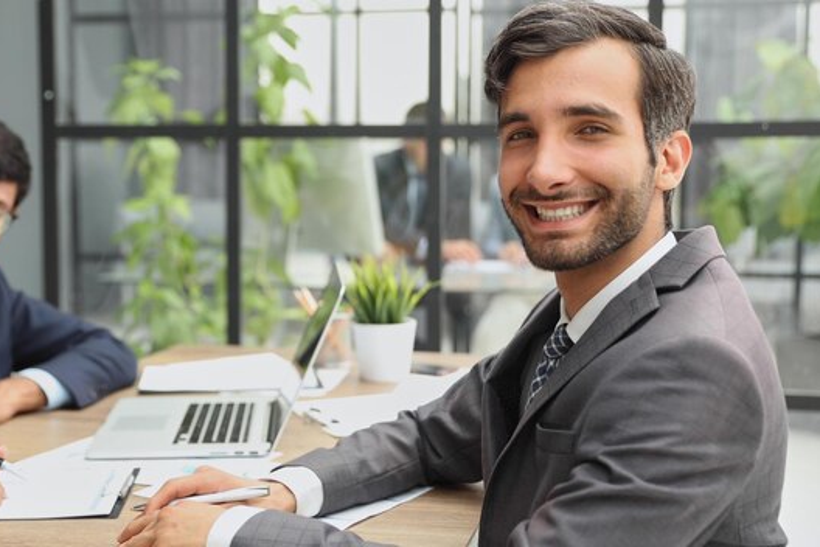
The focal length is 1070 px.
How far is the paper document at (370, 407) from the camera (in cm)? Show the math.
Opposite edges: (295, 411), (467, 368)
Physical size ~ 37.0 cm
Size in pixels = sqrt((467 - 295)**2 + (411 - 368)**2) = 177 px
Distance from the camera = focal length * physical size / size in pixels = 1070 * 37.0 / 177 = 223.7 cm
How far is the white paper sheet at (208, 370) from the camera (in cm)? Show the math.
Opposite edges: (139, 377), (298, 373)
Physical size ~ 38.1 cm
Size in pixels = sqrt((298 - 139)**2 + (377 - 373)**2) = 159 px
Distance from the camera = focal length * physical size / size in pixels = 1070 * 38.1 / 159 = 256.4 cm
